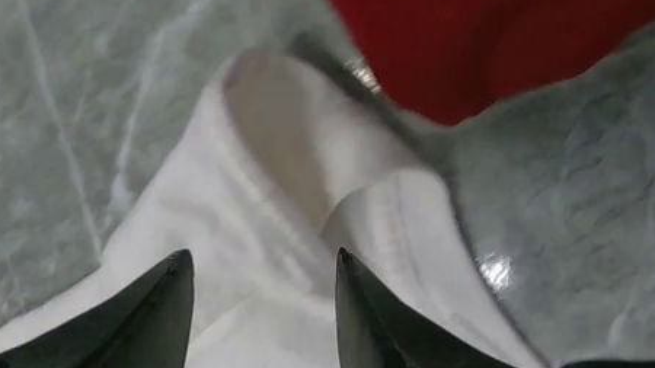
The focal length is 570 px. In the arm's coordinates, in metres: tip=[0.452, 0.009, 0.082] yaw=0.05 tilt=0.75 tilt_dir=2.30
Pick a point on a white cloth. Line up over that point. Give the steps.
White cloth: pixel (281, 173)
Going straight down, the gripper lands at: (352, 202)
Error right in the picture ≈ -0.017 m
Error up in the picture ≈ 0.012 m
Picture right, in the arm's axes = (cos(yaw), sin(yaw)) = (cos(0.05), sin(0.05)) = (0.999, 0.050)
Picture up, in the arm's axes = (-sin(yaw), cos(yaw)) = (-0.050, 0.999)
Move = error right × picture right + error up × picture up = -0.017 × (0.999, 0.050) + 0.012 × (-0.050, 0.999) = (-0.018, 0.011) m
Goal = tip + move = (0.452, 0.009) + (-0.018, 0.011) = (0.434, 0.020) m
Length of the move = √((-0.018)² + 0.011²) = 0.021 m
Already lined up (within 0.02 m)? 0.021 ≥ 0.02, so no
